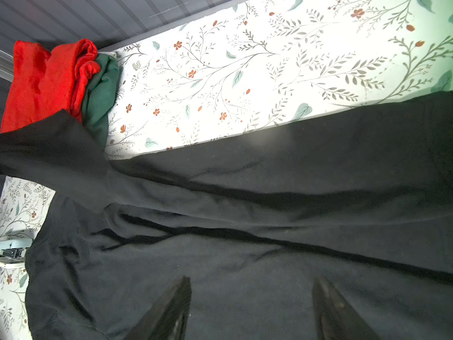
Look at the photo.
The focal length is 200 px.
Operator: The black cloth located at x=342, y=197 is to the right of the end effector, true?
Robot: yes
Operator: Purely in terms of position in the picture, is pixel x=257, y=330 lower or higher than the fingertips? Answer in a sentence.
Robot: In the picture, pixel x=257, y=330 appears lower than the fingertips.
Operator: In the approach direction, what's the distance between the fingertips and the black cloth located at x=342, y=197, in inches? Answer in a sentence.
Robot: In the gripper's forward direction, the gap from the tips to the black cloth located at x=342, y=197 measures 5.0 in.
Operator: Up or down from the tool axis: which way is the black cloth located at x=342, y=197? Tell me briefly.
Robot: Shift down.
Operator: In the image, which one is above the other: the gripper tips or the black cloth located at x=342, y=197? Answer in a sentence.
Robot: The black cloth located at x=342, y=197 appears above the gripper tips in the image.
